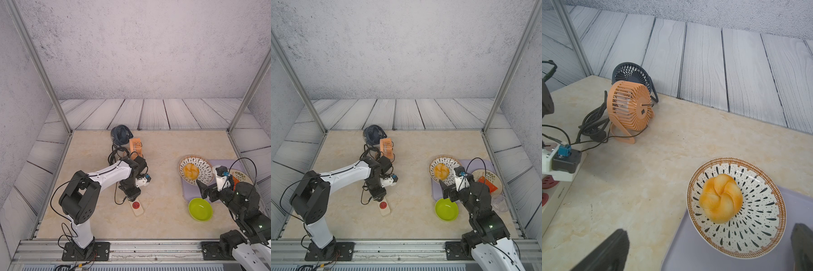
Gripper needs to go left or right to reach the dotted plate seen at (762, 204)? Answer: Right
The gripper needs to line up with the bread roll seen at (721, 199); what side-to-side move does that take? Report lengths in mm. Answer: Right by 36mm
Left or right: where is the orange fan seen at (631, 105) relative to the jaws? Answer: Left
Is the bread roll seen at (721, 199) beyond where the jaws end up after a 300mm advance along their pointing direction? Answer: No
